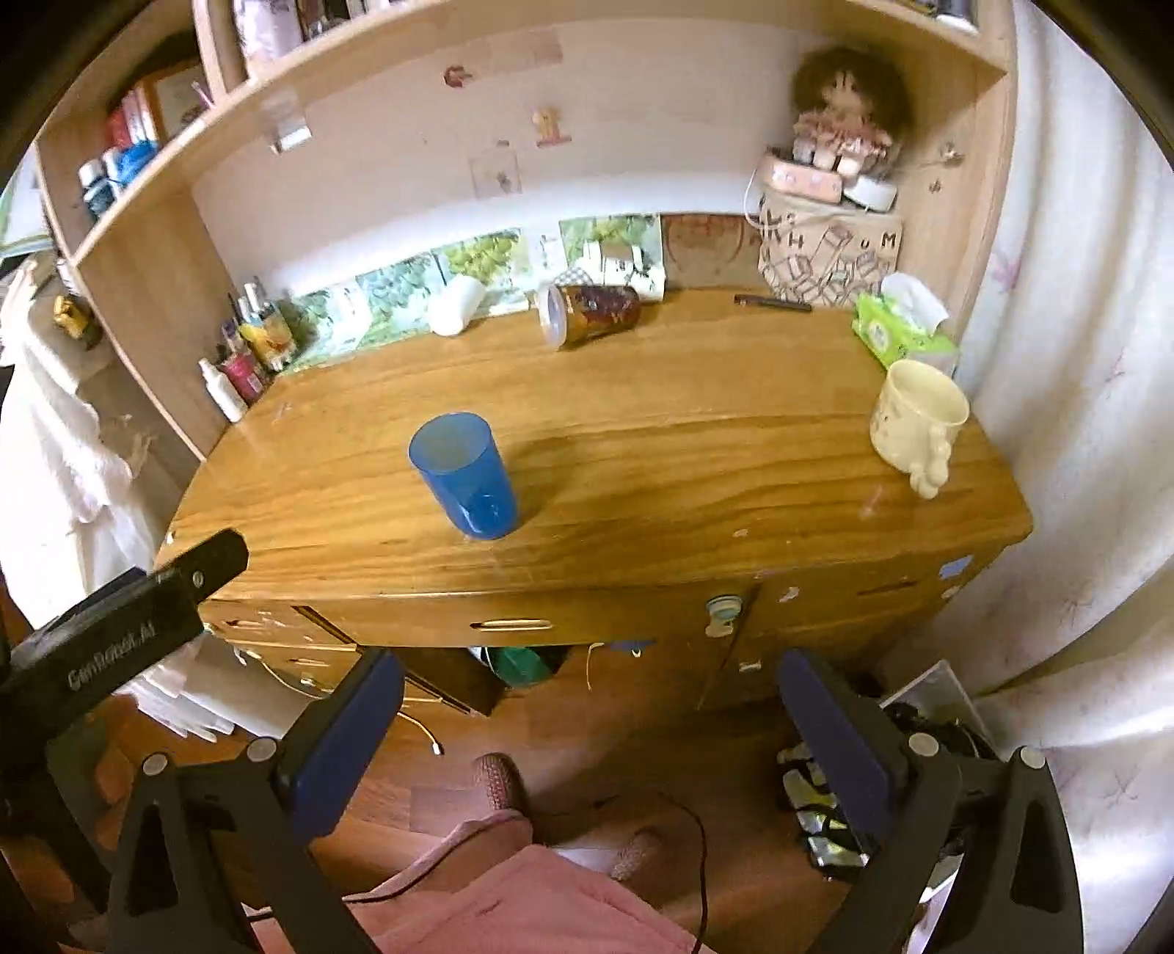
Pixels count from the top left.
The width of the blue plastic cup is 0.06 m.
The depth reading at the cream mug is 0.32 m.
